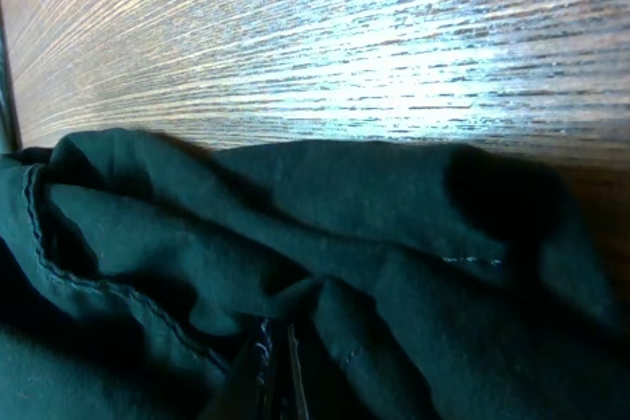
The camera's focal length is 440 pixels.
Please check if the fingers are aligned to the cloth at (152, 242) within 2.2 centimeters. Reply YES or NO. NO
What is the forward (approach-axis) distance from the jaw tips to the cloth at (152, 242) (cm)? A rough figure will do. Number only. 3
